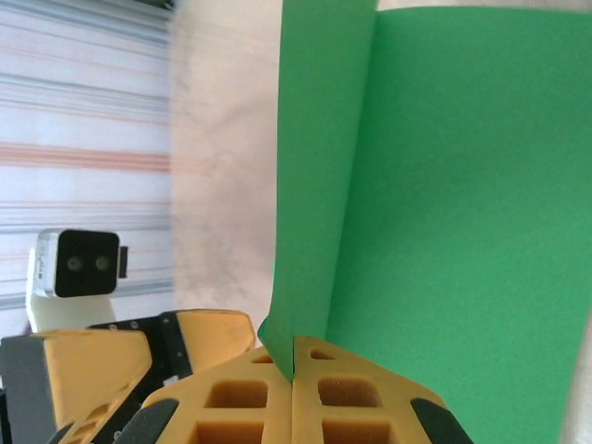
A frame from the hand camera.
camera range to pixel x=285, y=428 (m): 0.06
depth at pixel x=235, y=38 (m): 0.40
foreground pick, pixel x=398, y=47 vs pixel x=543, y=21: pixel x=543, y=21
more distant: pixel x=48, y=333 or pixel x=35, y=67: pixel x=35, y=67
